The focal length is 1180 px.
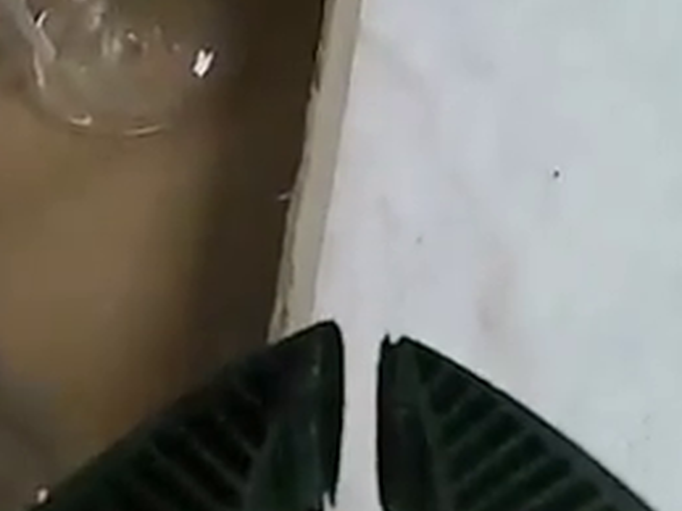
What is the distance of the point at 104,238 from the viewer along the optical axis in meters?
0.206

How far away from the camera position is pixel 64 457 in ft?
0.617

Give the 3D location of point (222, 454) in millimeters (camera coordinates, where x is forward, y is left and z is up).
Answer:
(113, 11, -19)

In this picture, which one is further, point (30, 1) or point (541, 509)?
point (30, 1)

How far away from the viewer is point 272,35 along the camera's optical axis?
0.225m

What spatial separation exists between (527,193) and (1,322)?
9.1cm

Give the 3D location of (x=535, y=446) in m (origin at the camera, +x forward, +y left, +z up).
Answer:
(0.115, -0.019, -0.019)

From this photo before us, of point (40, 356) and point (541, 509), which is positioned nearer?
point (541, 509)

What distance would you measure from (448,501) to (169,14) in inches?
5.56

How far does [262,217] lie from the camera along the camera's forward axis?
207 mm

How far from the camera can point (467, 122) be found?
0.213 metres

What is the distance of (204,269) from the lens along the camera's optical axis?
203 mm

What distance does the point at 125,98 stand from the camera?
0.218m

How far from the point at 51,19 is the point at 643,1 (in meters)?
0.111

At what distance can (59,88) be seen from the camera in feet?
0.716

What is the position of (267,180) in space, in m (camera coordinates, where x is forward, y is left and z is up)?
(0.210, 0.013, 0.013)

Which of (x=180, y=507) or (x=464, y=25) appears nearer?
(x=180, y=507)

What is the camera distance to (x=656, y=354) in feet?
0.620

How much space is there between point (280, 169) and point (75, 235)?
37mm

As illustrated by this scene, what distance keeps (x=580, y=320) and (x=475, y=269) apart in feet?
0.064
